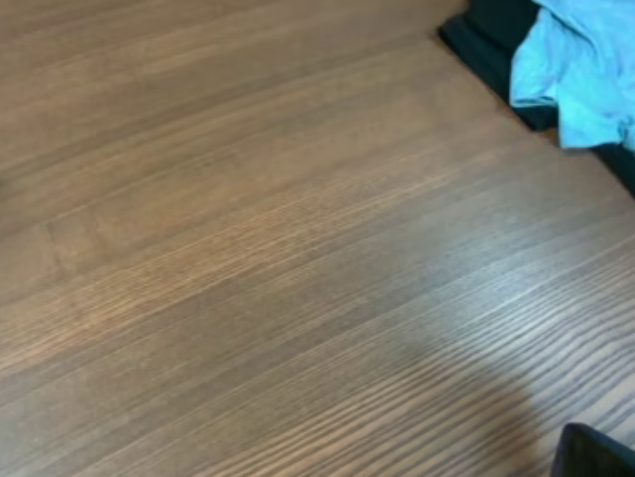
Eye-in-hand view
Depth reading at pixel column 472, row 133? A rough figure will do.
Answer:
583 millimeters.
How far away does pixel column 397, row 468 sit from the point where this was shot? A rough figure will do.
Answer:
443 millimeters.
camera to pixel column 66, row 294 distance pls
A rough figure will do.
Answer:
435 millimeters.
